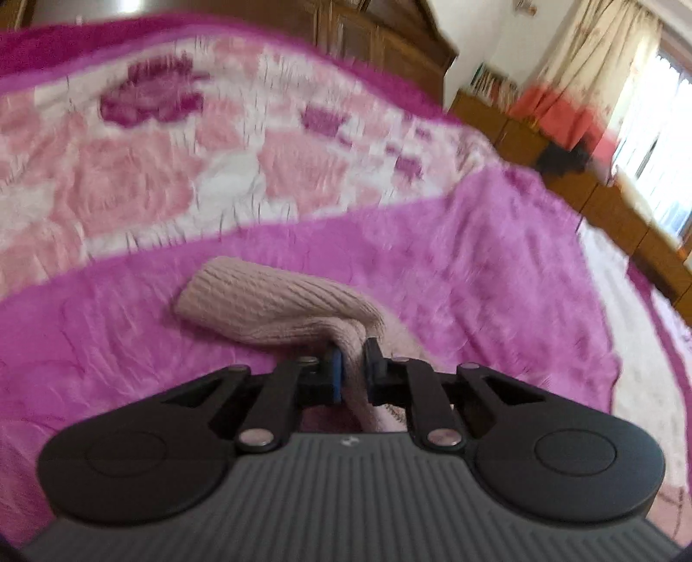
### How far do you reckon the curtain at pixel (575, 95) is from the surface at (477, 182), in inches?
They're about 78.6 in apart.

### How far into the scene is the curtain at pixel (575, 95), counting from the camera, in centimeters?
Depth: 162.6 cm.

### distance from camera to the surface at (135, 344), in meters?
0.127 m or so.

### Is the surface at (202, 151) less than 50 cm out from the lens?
Yes.

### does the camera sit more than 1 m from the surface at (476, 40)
Yes.

